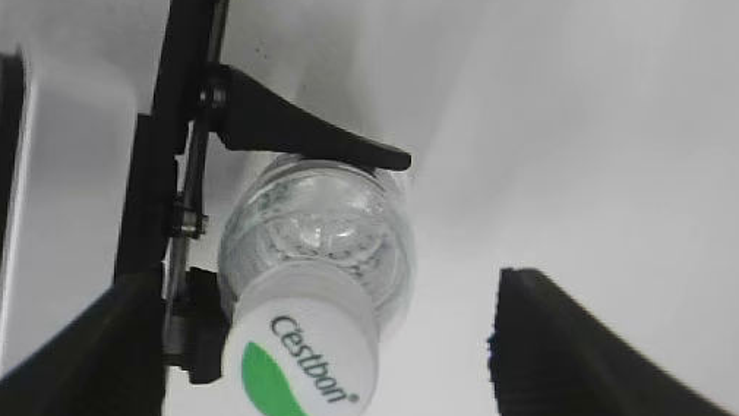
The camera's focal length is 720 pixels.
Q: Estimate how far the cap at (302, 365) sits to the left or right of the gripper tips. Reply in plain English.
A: Probably 0.6 cm left.
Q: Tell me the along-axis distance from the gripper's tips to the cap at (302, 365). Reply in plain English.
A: 1.5 cm along the approach axis.
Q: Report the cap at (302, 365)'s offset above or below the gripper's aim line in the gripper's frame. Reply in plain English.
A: Shift 2.0 cm down to line up.
